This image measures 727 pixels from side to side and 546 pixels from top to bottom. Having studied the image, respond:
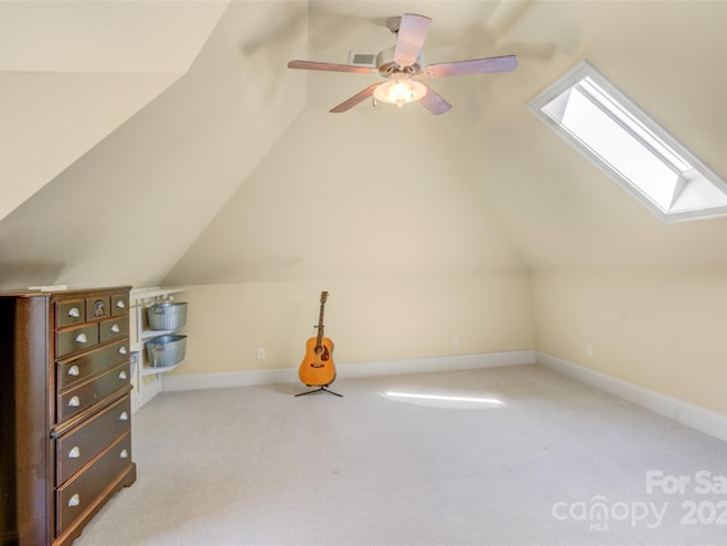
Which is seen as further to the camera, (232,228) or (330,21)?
(232,228)

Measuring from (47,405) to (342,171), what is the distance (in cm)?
252

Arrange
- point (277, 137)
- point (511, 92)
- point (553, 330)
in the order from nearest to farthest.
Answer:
point (511, 92), point (277, 137), point (553, 330)

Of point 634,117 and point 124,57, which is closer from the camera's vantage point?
point 124,57

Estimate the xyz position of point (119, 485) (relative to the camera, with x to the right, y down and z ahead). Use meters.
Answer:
(-1.37, 1.19, 2.04)

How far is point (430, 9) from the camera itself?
199 cm

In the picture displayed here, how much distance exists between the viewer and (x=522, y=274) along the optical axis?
184 inches

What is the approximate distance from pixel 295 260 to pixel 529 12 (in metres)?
2.93

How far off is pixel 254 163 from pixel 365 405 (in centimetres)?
237

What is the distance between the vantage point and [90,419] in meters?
1.83

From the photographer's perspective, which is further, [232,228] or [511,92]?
[232,228]

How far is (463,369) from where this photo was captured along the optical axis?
4439 millimetres

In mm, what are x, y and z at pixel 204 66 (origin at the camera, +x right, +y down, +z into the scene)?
(-719, -934, 1636)

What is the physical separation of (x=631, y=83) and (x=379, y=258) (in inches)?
106

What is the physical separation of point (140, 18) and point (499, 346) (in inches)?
179

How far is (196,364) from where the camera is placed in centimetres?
403

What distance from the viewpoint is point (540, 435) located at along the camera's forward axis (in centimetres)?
263

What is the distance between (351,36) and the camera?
219cm

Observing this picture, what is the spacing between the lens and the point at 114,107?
4.84 feet

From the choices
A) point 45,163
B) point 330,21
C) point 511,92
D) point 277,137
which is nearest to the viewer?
point 45,163

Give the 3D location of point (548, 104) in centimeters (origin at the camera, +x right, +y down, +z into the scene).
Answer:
(125, -114, 242)

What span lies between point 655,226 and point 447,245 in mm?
1934

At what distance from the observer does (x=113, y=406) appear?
205 cm
